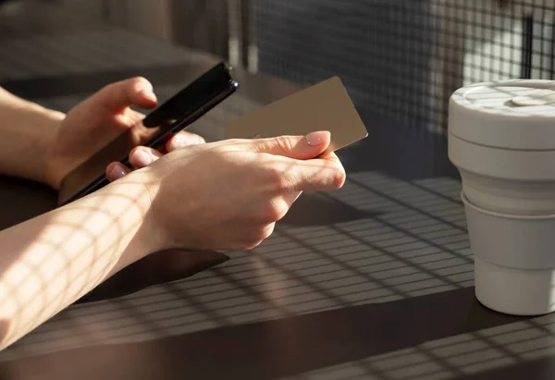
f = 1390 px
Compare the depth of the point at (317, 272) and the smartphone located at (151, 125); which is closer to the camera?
The point at (317, 272).
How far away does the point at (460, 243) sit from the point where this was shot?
Around 32.9 inches.
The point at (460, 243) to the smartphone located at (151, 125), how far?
Around 9.6 inches.
